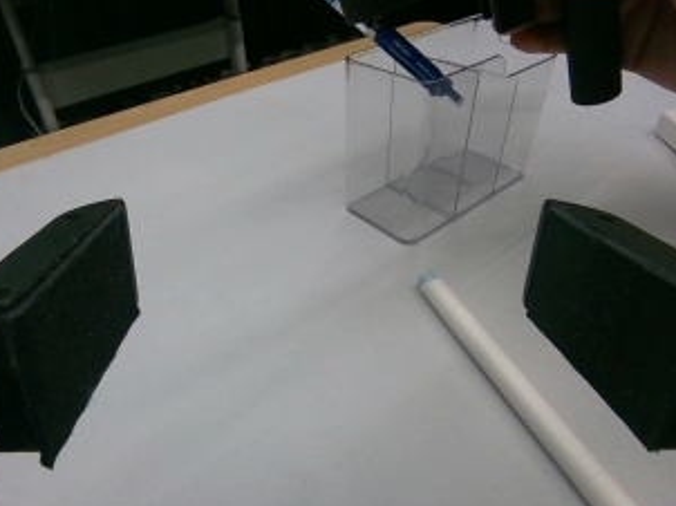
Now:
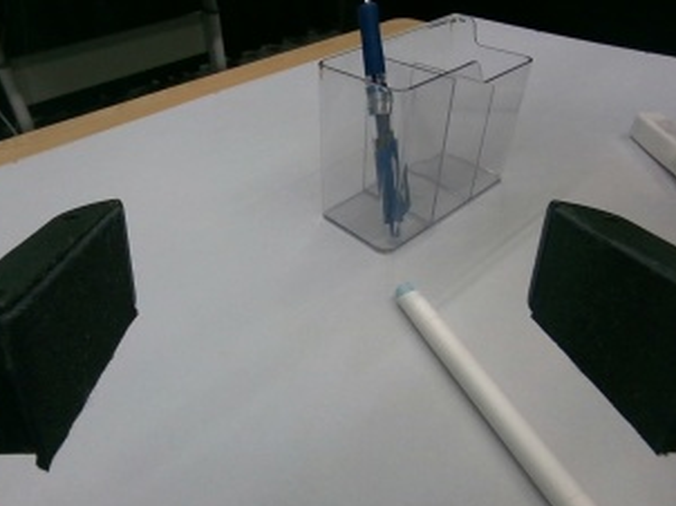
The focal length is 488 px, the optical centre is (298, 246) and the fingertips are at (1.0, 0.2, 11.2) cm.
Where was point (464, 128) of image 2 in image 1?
[487, 125]
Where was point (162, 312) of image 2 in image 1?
[180, 303]
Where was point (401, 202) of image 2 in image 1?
[424, 196]
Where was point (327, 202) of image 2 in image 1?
[351, 196]
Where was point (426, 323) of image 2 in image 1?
[449, 310]
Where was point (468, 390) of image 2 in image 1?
[491, 374]
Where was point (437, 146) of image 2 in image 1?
[460, 143]
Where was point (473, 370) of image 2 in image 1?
[496, 354]
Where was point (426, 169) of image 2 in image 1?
[448, 165]
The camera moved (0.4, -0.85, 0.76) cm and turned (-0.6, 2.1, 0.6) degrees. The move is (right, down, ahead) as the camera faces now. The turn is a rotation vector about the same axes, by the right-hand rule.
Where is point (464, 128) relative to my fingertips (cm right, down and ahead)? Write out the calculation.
In image 1: (487, 125)
Lens distortion: small
With the camera's turn undone = (487, 125) rotated by (0.6, -2.1, -0.6) degrees = (466, 119)
Parallax in y = 119 − 128 = -9 px, too small to triangulate
Depth by eye ≈ 27.8 cm
Right of the camera = (x − centre x) × depth ÷ focal length = (464 − 298) × 27.8 ÷ 488 = 9.5 cm
Down from the camera = (y − centre y) × depth ÷ focal length = (128 − 246) × 27.8 ÷ 488 = -6.7 cm
Offset = (right, down, depth) − fingertips = (9.5, -6.7, 27.8) − (1.0, 0.2, 11.2) = (8.5, -6.9, 16.6) cm
Would the fingertips close on that exact spot? no
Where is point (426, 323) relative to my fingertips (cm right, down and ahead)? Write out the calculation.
In image 1: (449, 310)
Lens distortion: small
With the camera's turn undone = (449, 310) rotated by (0.6, -2.1, -0.6) degrees = (430, 303)
Parallax in y = 303 − 323 = -20 px
Pixels from centre = 303 − 246 = 57 px
Depth = (focal length × move down − pixels from centre × move ahead) ÷ parallax = (488 × (-0.85) − 57 × 0.76) ÷ (-20) = (-414.8 − 43.32) ÷ (-20) = -458.12 ÷ (-20) = 22.9 cm
Right of the camera = (x − centre x) × depth ÷ focal length = (426 − 298) × 22.9 ÷ 488 = 6.0 cm
Down from the camera = (y − centre y) × depth ÷ focal length = (323 − 246) × 22.9 ÷ 488 = 3.6 cm
Offset = (right, down, depth) − fingertips = (6.0, 3.6, 22.9) − (1.0, 0.2, 11.2) = (5.0, 3.4, 11.7) cm
Would the fingertips close on that exact spot? no
